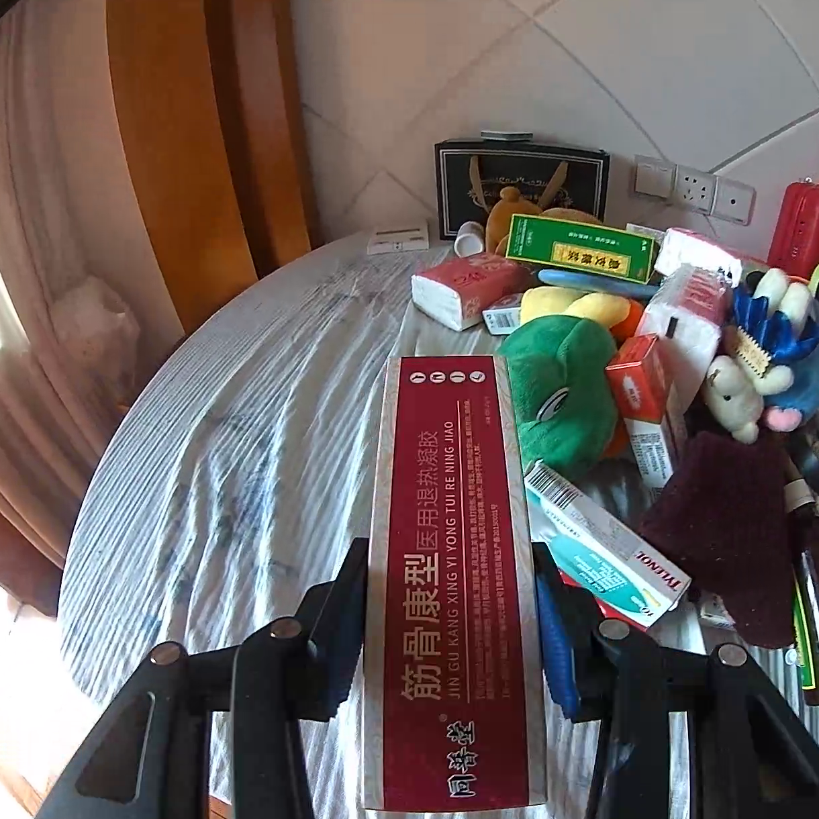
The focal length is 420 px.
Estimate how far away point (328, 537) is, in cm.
27.6
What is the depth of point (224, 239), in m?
0.673
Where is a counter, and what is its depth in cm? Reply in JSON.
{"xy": [233, 462], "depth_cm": 32.8}
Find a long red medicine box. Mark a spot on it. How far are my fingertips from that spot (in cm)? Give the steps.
Where the fingertips would meet: at (446, 554), depth ≈ 13.1 cm
Long red medicine box: at (454, 569), depth ≈ 10.2 cm
Forward = object depth - fingertip depth = 10.2 - 13.1 = -2.9 cm
Right of the fingertips ≈ 0.2 cm
Down from the fingertips ≈ -0.4 cm
Distance = sqrt(forward^2 + right^2 + down^2) = sqrt((-2.9)^2 + 0.2^2 + (-0.4)^2) = 2.9 cm
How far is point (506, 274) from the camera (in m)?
0.440
